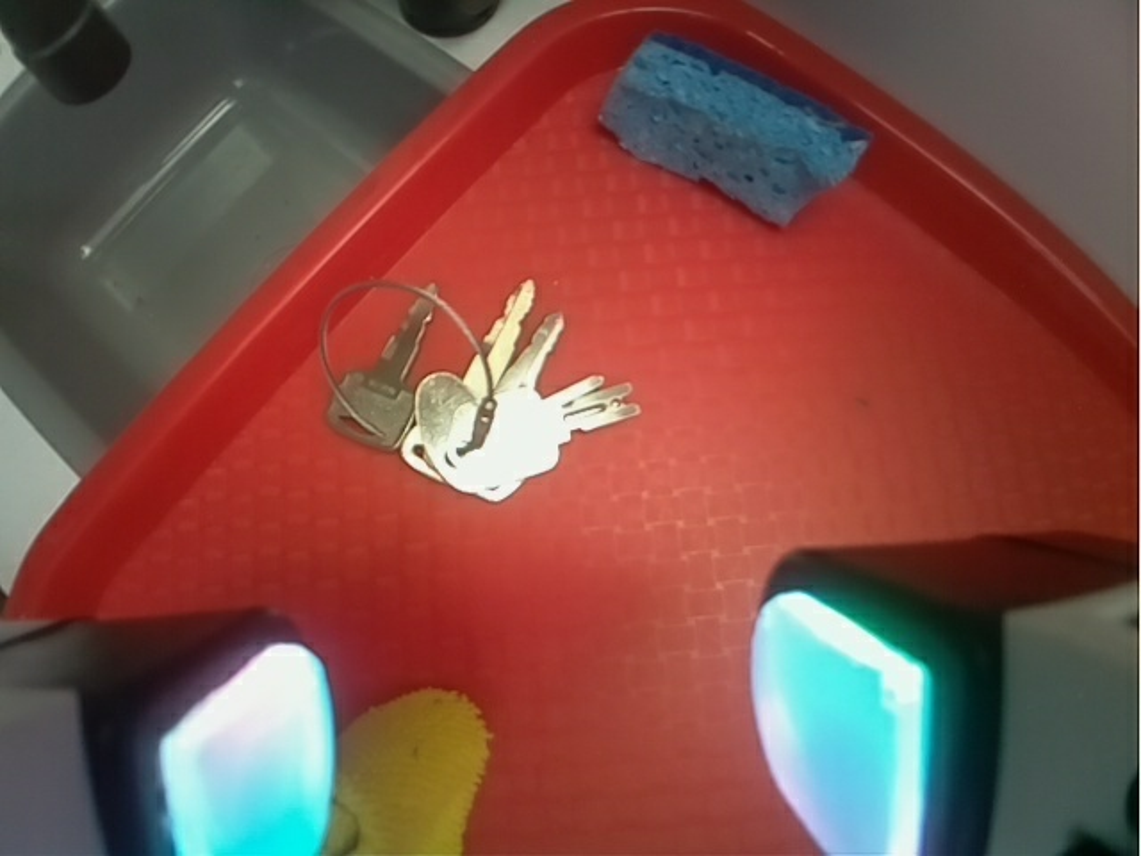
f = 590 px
(1) Suppose the robot spins its wrist half a turn around the camera's viewing axis. Would the blue sponge then appear left or right of the silver keys at (467, 403)?
Solution: left
(2) If the blue sponge is nudged a bit to the right in the camera view, does the horizontal gap between it and the silver keys at (467, 403) shrink?
Solution: no
